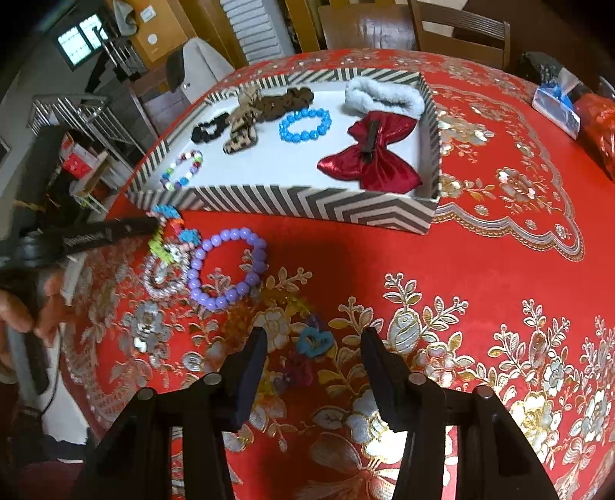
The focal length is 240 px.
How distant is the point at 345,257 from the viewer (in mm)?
156

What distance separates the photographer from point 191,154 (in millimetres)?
256

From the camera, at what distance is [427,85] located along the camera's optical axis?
0.547 ft

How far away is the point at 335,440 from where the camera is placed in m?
0.111

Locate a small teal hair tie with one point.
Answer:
(313,343)

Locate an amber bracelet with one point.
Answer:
(269, 308)

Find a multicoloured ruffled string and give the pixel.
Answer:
[181,235]

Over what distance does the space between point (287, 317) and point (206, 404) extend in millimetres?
87

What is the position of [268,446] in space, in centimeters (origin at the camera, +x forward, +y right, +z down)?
(11.7, -2.6, 10.7)

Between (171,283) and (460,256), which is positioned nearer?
(460,256)

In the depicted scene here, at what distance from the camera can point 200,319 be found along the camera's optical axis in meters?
0.162

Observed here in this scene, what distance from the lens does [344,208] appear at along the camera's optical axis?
0.146 metres

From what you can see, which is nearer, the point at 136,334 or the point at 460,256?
the point at 460,256

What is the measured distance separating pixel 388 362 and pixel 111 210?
446mm

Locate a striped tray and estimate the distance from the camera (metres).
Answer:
(308, 200), 0.147 metres

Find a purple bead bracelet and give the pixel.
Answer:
(231, 234)

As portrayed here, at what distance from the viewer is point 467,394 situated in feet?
0.217

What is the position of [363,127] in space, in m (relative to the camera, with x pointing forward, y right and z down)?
(0.189, 0.050, -0.136)

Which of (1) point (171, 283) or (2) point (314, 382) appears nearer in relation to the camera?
(2) point (314, 382)

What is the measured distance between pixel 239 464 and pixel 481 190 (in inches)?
10.81

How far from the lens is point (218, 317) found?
15.9 cm

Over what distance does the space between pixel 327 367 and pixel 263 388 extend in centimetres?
4.2
